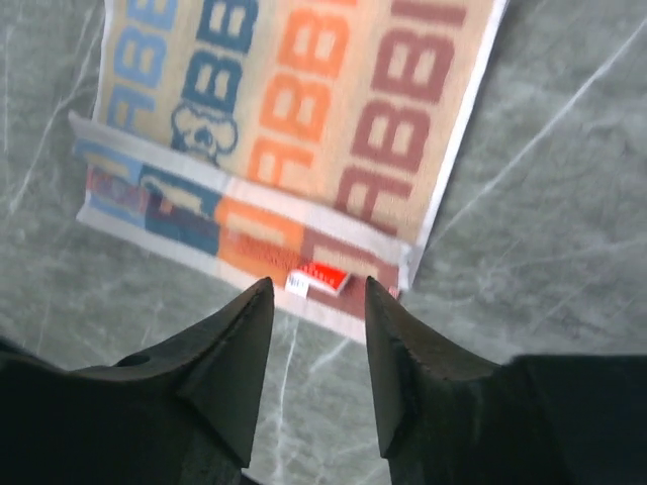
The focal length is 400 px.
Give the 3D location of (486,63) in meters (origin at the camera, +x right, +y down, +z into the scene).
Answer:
(0.086, -0.098, 0.218)

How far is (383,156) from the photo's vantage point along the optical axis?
0.236m

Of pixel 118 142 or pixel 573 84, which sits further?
pixel 118 142

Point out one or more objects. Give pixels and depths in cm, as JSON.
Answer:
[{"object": "towel", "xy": [293, 111], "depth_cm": 24.8}]

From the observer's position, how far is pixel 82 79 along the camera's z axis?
0.985 feet

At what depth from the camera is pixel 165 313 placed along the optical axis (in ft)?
0.998

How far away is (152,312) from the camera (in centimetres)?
30.8

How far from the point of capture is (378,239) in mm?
222

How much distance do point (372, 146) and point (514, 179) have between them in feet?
0.270

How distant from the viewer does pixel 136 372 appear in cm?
6.5

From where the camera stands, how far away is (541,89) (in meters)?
0.212

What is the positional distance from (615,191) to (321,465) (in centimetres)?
25.3

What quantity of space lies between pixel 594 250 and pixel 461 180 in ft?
0.264

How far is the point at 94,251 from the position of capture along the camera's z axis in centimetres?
31.8

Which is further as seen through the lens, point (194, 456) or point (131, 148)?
point (131, 148)

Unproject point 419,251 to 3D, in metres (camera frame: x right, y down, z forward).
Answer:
(0.053, 0.006, 0.240)

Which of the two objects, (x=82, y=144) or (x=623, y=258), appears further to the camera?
(x=82, y=144)

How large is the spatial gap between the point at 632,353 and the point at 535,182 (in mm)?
107
